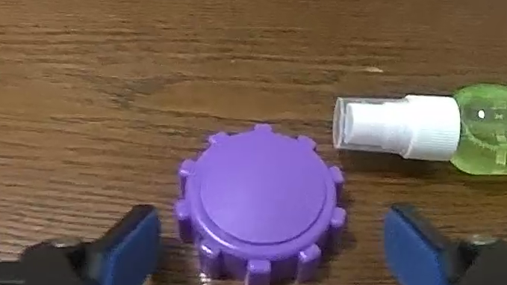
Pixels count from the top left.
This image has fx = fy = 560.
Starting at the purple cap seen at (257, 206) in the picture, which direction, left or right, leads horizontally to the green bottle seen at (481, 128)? right
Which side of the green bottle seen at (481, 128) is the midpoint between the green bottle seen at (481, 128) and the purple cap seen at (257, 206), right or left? left
